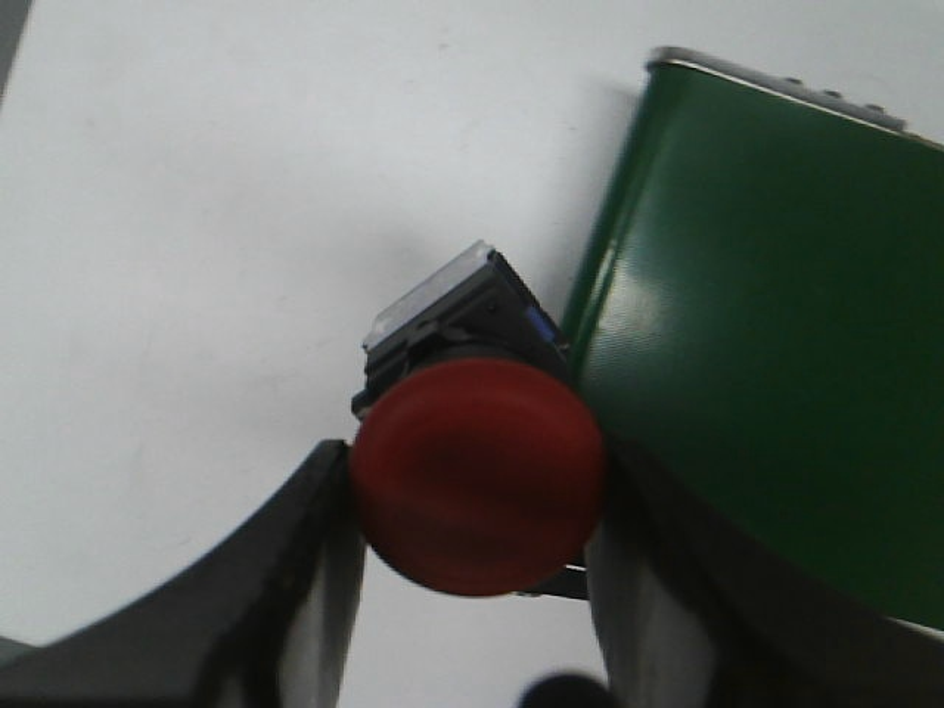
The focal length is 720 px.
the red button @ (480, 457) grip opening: 0.038 m.
